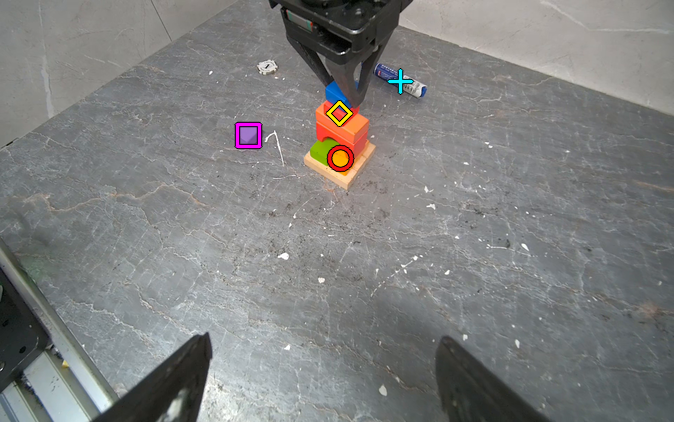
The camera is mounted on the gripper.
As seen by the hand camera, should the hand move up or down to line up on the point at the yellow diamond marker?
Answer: up
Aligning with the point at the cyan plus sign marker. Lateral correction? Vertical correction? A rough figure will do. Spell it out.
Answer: right by fourteen centimetres and up by nine centimetres
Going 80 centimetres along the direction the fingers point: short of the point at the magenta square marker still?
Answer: no
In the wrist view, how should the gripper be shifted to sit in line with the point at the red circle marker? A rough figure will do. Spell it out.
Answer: right by three centimetres and up by zero centimetres
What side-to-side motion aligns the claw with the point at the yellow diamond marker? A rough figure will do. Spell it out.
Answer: right by two centimetres
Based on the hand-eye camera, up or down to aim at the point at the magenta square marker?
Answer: up
